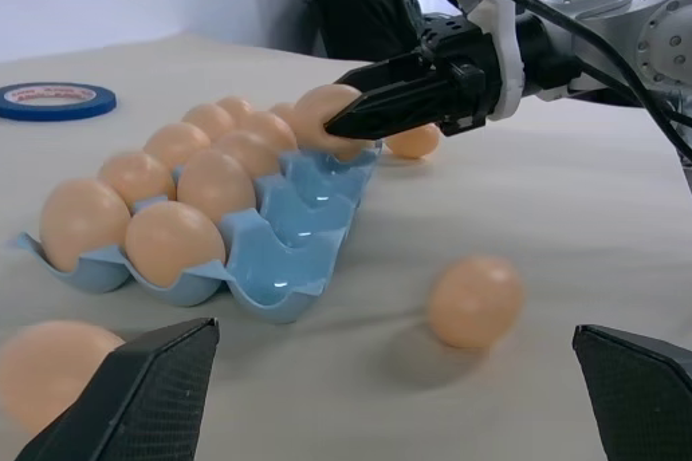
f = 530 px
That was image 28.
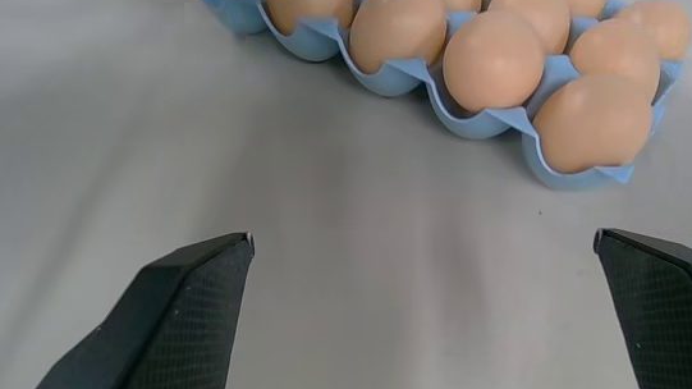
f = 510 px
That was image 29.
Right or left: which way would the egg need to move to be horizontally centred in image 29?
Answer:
left
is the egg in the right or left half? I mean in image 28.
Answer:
left
